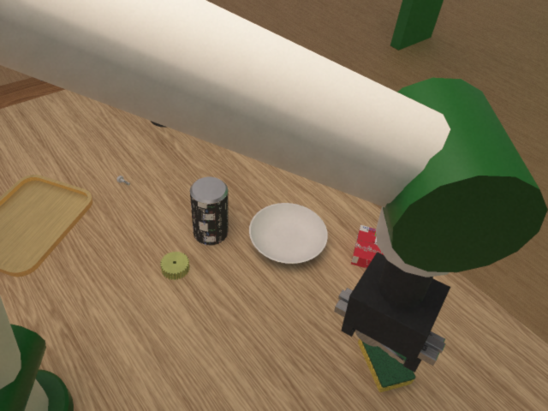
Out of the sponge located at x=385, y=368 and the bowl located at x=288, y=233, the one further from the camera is the bowl.
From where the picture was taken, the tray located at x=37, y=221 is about 87.1 cm away.
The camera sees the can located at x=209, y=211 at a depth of 79.1 cm.
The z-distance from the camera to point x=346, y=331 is 48.8 cm.
